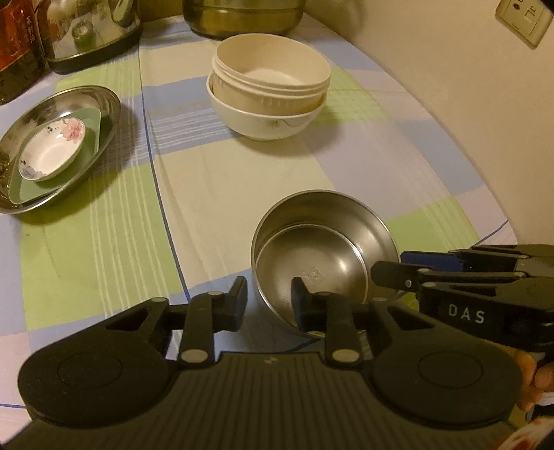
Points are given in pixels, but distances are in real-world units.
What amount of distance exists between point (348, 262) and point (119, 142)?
11.06 inches

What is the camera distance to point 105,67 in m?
0.34

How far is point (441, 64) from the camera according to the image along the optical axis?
12.76 inches

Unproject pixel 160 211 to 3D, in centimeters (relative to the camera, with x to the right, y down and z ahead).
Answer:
(-10.2, -0.7, 22.6)

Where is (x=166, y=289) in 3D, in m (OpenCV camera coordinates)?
(-0.085, 0.057, 0.194)

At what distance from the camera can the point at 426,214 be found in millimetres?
266

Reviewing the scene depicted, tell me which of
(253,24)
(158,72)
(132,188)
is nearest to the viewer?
(132,188)

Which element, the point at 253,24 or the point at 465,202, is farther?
the point at 253,24

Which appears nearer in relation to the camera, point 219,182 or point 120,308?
point 120,308

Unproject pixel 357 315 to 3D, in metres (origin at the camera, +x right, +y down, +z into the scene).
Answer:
(0.033, 0.036, 0.089)

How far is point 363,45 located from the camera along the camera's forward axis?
470 mm

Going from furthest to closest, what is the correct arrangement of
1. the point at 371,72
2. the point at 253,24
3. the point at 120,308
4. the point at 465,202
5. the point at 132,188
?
the point at 371,72
the point at 253,24
the point at 465,202
the point at 132,188
the point at 120,308

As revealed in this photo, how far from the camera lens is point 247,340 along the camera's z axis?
18.4cm

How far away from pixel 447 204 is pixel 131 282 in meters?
0.37

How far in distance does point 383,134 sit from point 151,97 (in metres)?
0.33

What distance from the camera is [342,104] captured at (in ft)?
1.12

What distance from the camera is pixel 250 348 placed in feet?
0.59

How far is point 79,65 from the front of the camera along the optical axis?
0.32 metres

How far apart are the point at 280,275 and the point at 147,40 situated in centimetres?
52.0

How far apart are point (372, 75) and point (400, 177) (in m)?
0.26

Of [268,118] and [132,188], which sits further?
[132,188]

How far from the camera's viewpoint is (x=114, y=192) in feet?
0.75

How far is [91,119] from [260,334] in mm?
328
